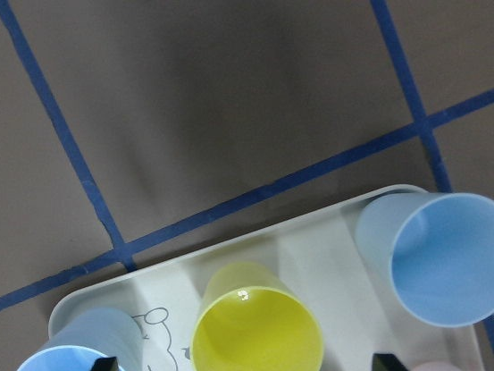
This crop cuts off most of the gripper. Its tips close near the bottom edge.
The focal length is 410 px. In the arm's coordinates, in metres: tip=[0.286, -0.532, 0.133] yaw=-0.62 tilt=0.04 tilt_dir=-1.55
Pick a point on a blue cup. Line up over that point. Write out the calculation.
Blue cup: at (427, 241)
Going straight down, the gripper lands at: (228, 288)
Error right in the picture ≈ 0.143 m
Error up in the picture ≈ 0.017 m
Picture right, in the arm's axes = (cos(yaw), sin(yaw)) = (cos(-0.62), sin(-0.62)) = (0.814, -0.581)
Picture up, in the arm's axes = (-sin(yaw), cos(yaw)) = (0.581, 0.814)
Move = error right × picture right + error up × picture up = 0.143 × (0.814, -0.581) + 0.017 × (0.581, 0.814) = (0.126, -0.069) m
Goal = tip + move = (0.286, -0.532) + (0.126, -0.069) = (0.412, -0.601) m
Distance to move = √(0.126² + (-0.069)²) = 0.144 m
Lined up before the move (within 0.02 m)? 0.144 ≥ 0.02, so no
